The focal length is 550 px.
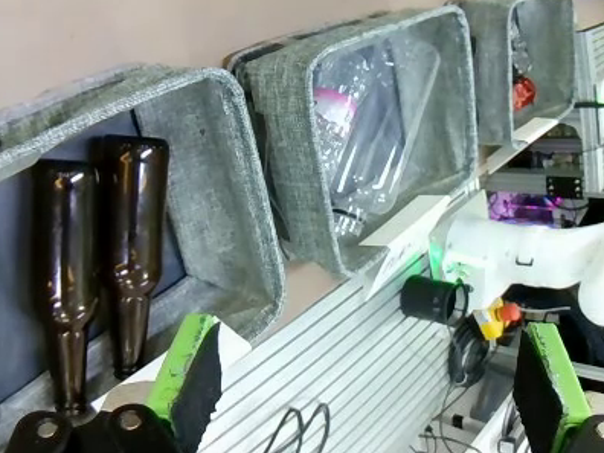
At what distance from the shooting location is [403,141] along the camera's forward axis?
695mm

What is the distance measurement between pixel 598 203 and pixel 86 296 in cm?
198.3

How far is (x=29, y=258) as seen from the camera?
39.5 centimetres

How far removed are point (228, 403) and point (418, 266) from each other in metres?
0.464

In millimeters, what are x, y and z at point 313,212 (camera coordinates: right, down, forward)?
(10, -12, 495)

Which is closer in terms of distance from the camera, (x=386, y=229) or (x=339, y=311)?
(x=386, y=229)

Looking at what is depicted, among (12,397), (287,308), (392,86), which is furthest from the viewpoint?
(392,86)

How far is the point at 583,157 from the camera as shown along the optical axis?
70.99 inches

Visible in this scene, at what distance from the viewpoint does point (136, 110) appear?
43.6 cm

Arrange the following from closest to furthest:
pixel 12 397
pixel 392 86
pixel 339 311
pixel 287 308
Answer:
pixel 12 397
pixel 287 308
pixel 392 86
pixel 339 311

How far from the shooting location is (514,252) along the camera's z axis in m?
0.977

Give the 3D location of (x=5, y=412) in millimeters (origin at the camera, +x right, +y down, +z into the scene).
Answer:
(-238, 151, 383)

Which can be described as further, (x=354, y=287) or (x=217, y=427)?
(x=354, y=287)

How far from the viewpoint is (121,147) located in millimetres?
393

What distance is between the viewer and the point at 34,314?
0.402 m

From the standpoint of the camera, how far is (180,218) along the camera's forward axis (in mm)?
472

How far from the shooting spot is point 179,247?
0.488 metres

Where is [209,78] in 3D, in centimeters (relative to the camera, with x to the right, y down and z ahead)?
(-6.4, -10.0, 36.6)

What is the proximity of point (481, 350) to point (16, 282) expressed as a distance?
104.4 cm

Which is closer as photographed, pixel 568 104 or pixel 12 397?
pixel 12 397

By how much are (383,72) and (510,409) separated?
0.885 m

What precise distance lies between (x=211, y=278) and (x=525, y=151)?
2.086 metres

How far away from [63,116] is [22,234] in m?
0.095
